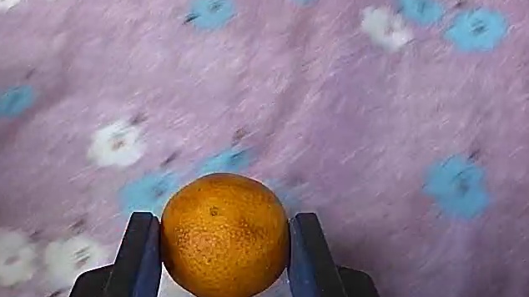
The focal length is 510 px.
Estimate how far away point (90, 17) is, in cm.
22.2
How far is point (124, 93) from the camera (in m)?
0.193
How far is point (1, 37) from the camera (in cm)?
22.5
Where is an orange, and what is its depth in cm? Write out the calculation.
Position in the image: (224, 229)
Edges: (162, 238), (288, 238)
Size in the image = 288 - 162 = 126 px
Real size ≈ 2.8 cm
Depth = focal length * real size / size in the image = 510 * 2.8 / 126 = 11.3 cm
